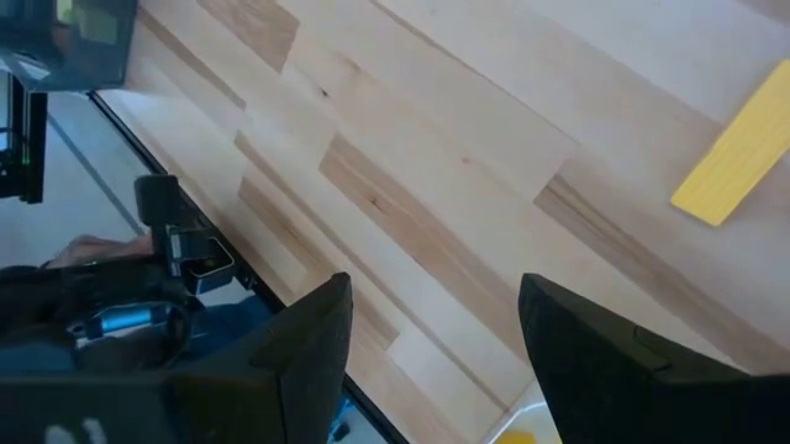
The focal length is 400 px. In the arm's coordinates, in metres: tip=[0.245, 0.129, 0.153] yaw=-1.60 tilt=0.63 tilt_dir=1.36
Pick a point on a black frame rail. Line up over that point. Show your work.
Black frame rail: pixel (248, 276)
Where the gripper would land: (575, 203)
Error right in the picture ~ -0.302 m
Error up in the picture ~ -0.110 m
Picture right, in the arm's axes = (cos(yaw), sin(yaw)) = (cos(-1.60), sin(-1.60)) = (-0.029, -1.000)
Picture up, in the arm's axes = (-sin(yaw), cos(yaw)) = (1.000, -0.029)
Move = error right * picture right + error up * picture up = -0.302 * (-0.029, -1.000) + (-0.110) * (1.000, -0.029) = (-0.101, 0.305) m
New position = tip + move = (0.245, 0.129) + (-0.101, 0.305) = (0.144, 0.434) m
Length of the move = sqrt((-0.101)**2 + 0.305**2) = 0.321 m
Lined up before moving (within 0.02 m)? 0.321 >= 0.02, so no
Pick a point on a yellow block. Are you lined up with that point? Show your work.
Yellow block: pixel (753, 143)
Where the gripper would land: (575, 203)
Error right in the picture ~ 0.073 m
Error up in the picture ~ 0.037 m
Picture right, in the arm's axes = (cos(yaw), sin(yaw)) = (cos(-1.60), sin(-1.60)) = (-0.029, -1.000)
Picture up, in the arm's axes = (-sin(yaw), cos(yaw)) = (1.000, -0.029)
Move = error right * picture right + error up * picture up = 0.073 * (-0.029, -1.000) + 0.037 * (1.000, -0.029) = (0.035, -0.074) m
New position = tip + move = (0.245, 0.129) + (0.035, -0.074) = (0.280, 0.055) m
Length of the move = sqrt(0.035**2 + (-0.074)**2) = 0.082 m
Lined up (within 0.02 m)? 0.082 >= 0.02, so no
